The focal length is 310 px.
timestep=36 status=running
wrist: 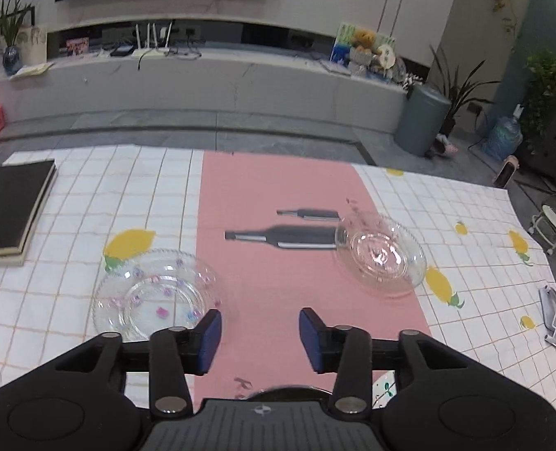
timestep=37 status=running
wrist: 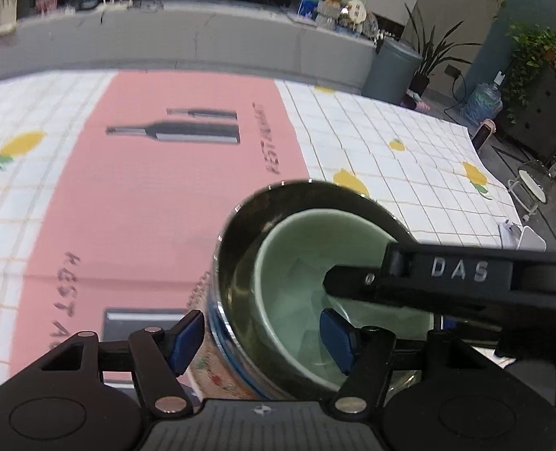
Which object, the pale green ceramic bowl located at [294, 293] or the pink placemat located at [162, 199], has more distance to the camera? pink placemat
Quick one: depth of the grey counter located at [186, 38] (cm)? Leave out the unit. 129.6
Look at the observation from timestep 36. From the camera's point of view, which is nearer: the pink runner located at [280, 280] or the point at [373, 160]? pink runner located at [280, 280]
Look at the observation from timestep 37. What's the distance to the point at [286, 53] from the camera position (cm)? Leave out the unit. 146.7
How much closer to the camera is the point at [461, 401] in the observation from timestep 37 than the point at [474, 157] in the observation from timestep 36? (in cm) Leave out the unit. 187.6
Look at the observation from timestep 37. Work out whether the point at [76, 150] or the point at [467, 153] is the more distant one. point at [467, 153]
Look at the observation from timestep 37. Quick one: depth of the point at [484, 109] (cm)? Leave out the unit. 187.0
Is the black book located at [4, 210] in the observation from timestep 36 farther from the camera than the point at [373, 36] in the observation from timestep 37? Nope.
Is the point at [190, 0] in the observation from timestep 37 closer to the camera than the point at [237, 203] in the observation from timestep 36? Nope.
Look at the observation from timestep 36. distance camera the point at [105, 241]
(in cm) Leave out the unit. 34.2
